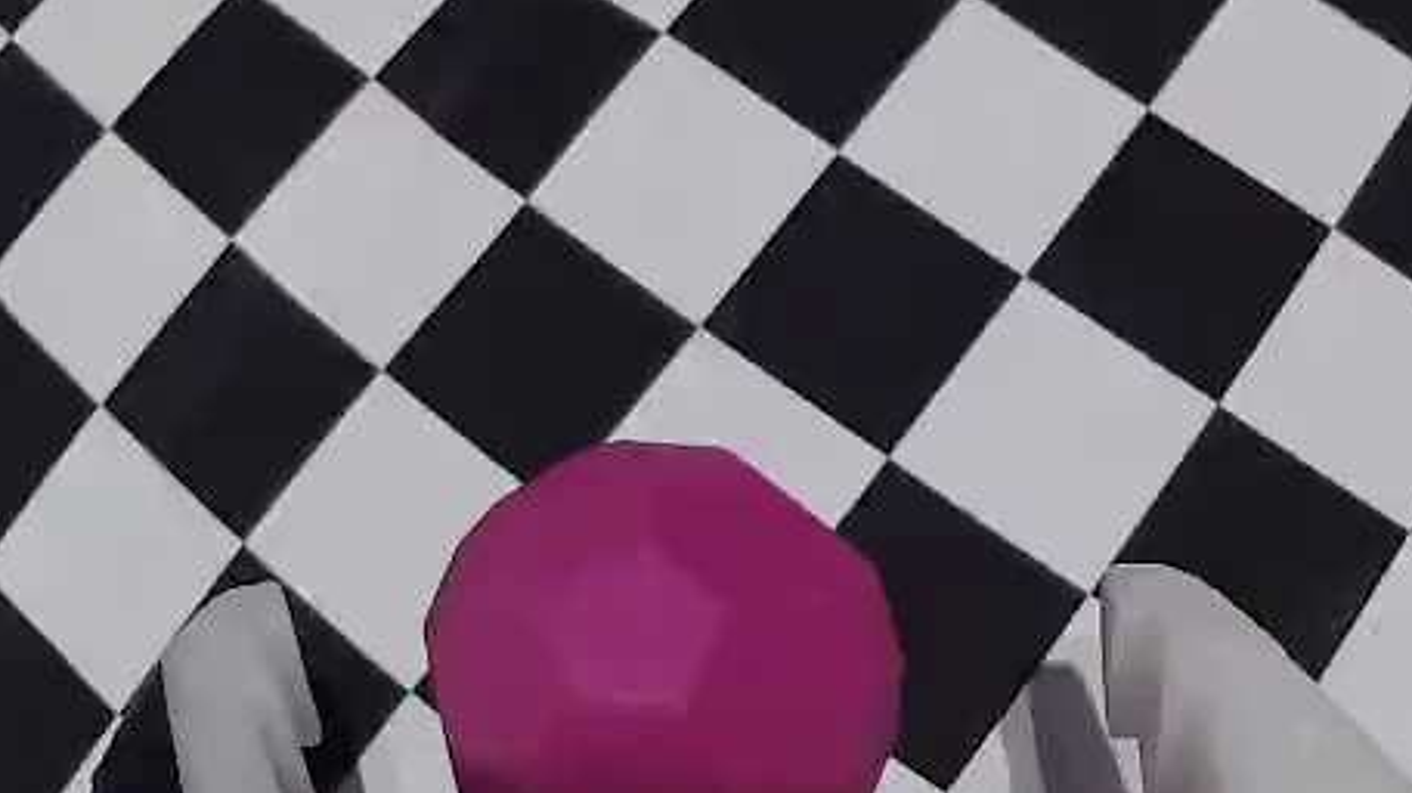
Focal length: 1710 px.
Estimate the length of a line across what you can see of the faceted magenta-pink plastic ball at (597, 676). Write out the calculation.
Actual size ≈ 3.2 cm
Endpoints: (432, 668), (899, 693)
Size in pixels = sqrt((899 - 432)^2 + (693 - 668)^2) = 468 px
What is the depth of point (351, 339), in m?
0.141
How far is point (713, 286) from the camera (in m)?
0.144
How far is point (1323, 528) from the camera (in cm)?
13.9
